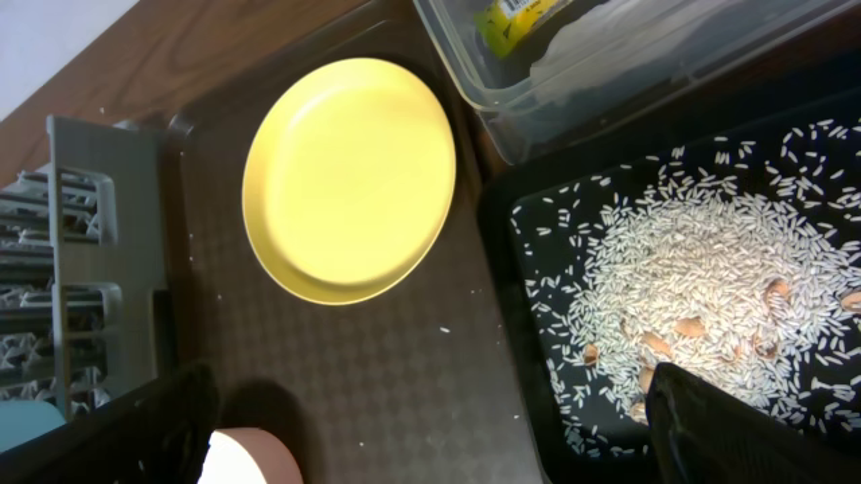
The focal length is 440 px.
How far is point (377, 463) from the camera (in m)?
0.306
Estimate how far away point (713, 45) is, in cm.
24.5
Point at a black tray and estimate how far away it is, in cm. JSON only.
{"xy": [650, 136], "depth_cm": 25.7}
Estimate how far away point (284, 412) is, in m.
0.343
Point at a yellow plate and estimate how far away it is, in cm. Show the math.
Location: (347, 183)
Opposite edges: (292, 293), (404, 69)
Size in the image = √((404 - 292)² + (293 - 69)²) = 250 px
Real size ≈ 18.6 cm
Distance from the camera = focal length × real size / size in the image = 440 × 18.6 / 250 = 32.7 cm
